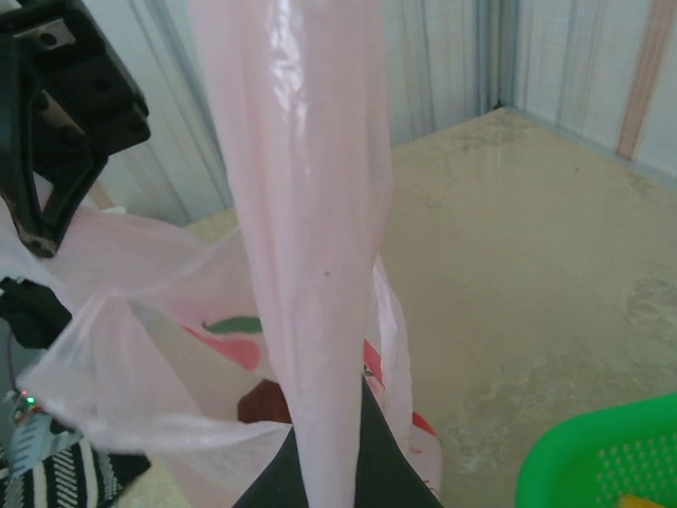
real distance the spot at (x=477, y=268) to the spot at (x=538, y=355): 13.1 centimeters.
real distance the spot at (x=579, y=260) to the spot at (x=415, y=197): 24.5 centimeters.
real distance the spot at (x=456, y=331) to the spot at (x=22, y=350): 57.7 centimeters.
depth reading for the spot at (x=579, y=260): 46.9 centimeters.
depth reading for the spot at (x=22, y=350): 57.0 centimeters.
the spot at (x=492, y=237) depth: 53.0 centimeters.
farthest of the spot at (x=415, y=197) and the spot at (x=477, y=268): The spot at (x=415, y=197).
